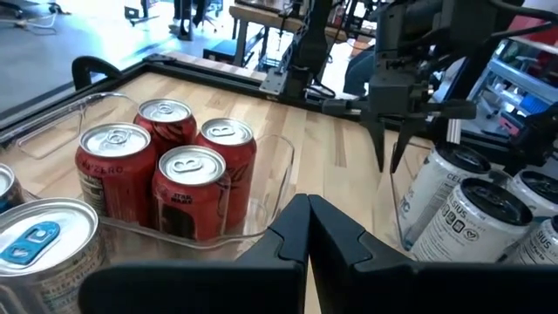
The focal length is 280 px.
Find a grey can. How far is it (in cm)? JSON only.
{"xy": [10, 187], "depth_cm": 16.9}
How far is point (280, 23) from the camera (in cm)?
186.7
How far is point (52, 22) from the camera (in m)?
3.318
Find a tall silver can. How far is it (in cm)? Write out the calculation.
Position in the image: (454, 162)
Edge pixels: (398, 219), (473, 151)
Span in pixels = √((473 − 398)² + (219 − 151)²) = 101 px
True span ≈ 10.7 cm
Distance = focal length × true span ÷ span in pixels = 280 × 10.7 ÷ 101 = 29.7 cm
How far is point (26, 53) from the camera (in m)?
2.544
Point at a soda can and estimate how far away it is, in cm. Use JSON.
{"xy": [481, 221], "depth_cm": 21.3}
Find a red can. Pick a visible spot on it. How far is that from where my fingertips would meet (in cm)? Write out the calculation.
Where the fingertips would meet: pixel (307, 209), depth ≈ 11.0 cm
Red can: pixel (117, 153), depth ≈ 23.1 cm
Ahead = object depth − fingertip depth = 23.1 − 11.0 = 12.1 cm
Right of the fingertips ≈ -14.5 cm
Down from the fingertips ≈ -2.4 cm
Straight-line distance = √(ahead² + right² + down²) = √(12.1² + (-14.5)² + (-2.4)²) = 19.0 cm
